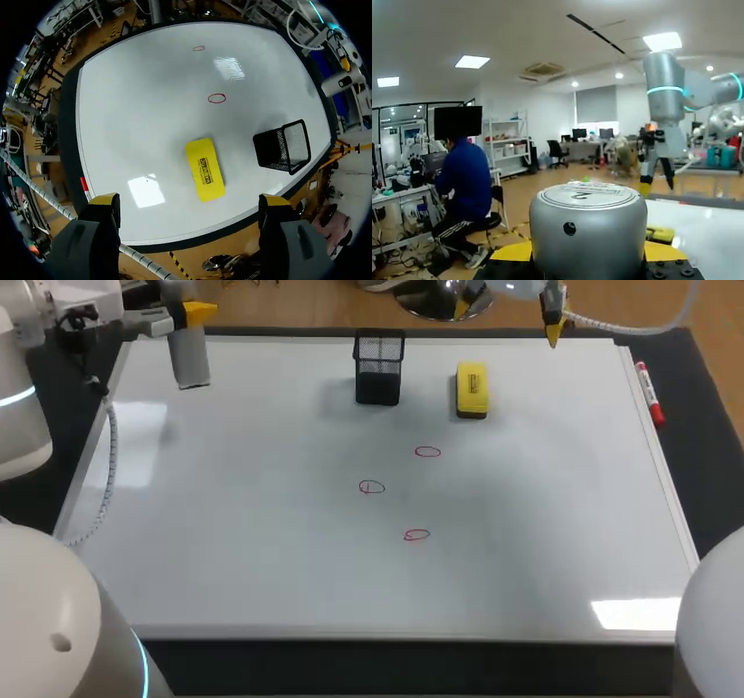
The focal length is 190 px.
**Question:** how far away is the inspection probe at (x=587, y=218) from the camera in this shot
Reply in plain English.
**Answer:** The estimated depth of the inspection probe at (x=587, y=218) from the camera is 0.06 m.

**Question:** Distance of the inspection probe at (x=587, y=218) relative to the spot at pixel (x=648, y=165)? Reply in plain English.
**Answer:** A string stretched from the spot at pixel (x=648, y=165) to the inspection probe at (x=587, y=218) would measure 0.43 m.

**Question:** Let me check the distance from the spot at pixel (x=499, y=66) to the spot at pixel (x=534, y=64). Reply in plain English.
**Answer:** The vector from the spot at pixel (x=499, y=66) to the spot at pixel (x=534, y=64) has a length of 0.77 m.

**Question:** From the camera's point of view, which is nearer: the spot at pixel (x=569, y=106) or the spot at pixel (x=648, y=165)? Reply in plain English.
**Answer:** Weighing the spot at pixel (x=569, y=106) against the spot at pixel (x=648, y=165) for camera distance, the nearer is the spot at pixel (x=648, y=165).

